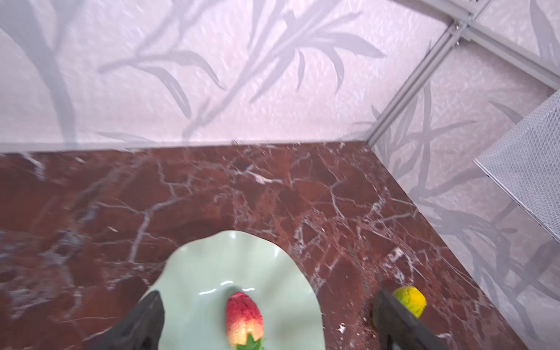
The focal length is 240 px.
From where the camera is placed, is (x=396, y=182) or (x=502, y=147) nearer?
(x=502, y=147)

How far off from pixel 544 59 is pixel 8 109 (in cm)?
97.4

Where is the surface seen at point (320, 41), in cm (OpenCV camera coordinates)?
(8.4, -26.1, 50.2)

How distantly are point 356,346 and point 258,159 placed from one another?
1.228 feet

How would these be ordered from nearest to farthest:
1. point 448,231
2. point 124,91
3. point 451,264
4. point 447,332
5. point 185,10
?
point 185,10 < point 124,91 < point 447,332 < point 451,264 < point 448,231

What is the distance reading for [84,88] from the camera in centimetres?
37.4

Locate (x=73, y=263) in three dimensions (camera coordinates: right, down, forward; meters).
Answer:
(-0.274, 0.109, 0.309)

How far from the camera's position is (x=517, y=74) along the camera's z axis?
545 mm

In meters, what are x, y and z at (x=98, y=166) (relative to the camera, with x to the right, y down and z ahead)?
(-0.315, -0.014, 0.402)

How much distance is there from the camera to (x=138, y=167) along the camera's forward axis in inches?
16.95

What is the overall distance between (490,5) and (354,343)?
75.0 centimetres

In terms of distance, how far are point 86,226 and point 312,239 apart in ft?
1.242

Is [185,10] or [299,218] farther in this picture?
[299,218]

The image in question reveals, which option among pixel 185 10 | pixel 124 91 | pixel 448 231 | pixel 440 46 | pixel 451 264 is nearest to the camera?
pixel 185 10

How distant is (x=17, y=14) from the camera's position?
282 mm

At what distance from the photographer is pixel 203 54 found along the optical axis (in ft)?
1.366

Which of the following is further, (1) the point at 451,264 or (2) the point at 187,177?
(1) the point at 451,264

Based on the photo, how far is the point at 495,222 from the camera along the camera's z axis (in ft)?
1.966

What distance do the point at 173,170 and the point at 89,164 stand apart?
0.135m

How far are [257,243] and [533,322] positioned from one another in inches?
25.39

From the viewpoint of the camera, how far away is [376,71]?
25.20 inches

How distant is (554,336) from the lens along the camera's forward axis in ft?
1.761

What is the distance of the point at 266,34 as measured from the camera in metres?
0.441
